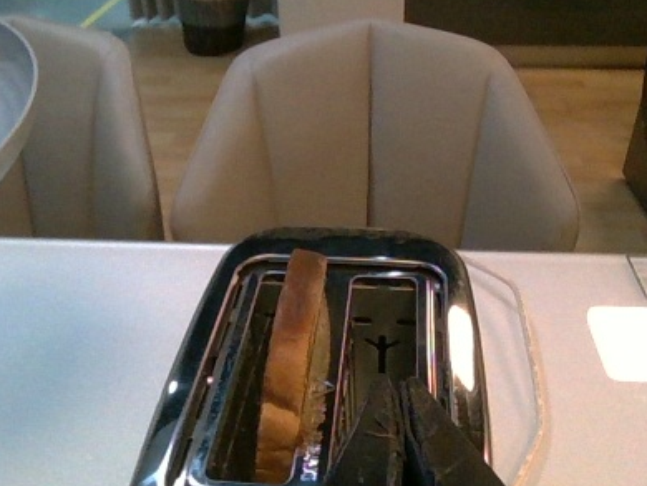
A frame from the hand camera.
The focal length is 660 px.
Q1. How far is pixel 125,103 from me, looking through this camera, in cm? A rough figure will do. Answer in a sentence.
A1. It's 87 centimetres away.

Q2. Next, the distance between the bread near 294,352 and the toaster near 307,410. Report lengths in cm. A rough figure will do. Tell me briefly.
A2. 3 centimetres or so.

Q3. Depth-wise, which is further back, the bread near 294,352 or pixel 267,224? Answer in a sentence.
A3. Pixel 267,224 sits farther back.

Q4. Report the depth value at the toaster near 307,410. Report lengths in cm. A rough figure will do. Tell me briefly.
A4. 30 centimetres, roughly.

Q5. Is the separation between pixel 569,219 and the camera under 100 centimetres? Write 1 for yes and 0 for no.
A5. 1

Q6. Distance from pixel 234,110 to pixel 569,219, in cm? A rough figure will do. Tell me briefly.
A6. Roughly 43 centimetres.

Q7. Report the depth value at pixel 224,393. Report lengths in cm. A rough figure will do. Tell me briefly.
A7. 31 centimetres or so.

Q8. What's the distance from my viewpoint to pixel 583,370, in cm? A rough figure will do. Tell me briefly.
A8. Approximately 58 centimetres.

